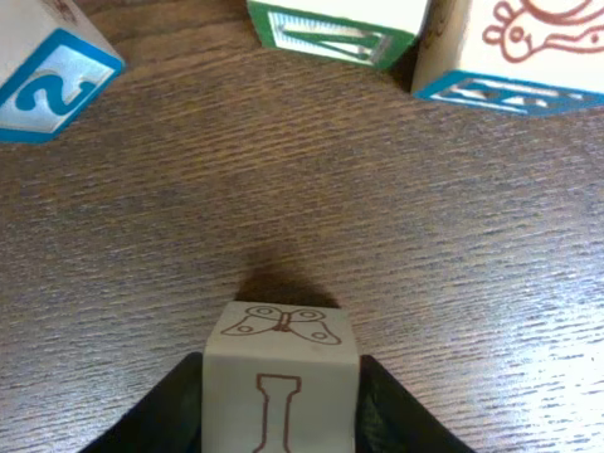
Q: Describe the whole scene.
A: Looking down at a brown wood-grain surface, a pale block with a brown butterfly drawing sits between dark gripper fingers at the bottom. Along the top are three more blocks, two with blue edging and one with green. Light reflects off the surface at the lower right.
Q: What depth does the camera see the pale cube at (282,366) at? Report lengths in mm. Answer in JSON.
A: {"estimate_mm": 78}
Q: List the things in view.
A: Four decorated blocks, dark gripper fingers, wood-grain surface
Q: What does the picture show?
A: A gripper's dark fingers are around a pale block above a brown wood-grain surface, with more decorated blocks nearby.
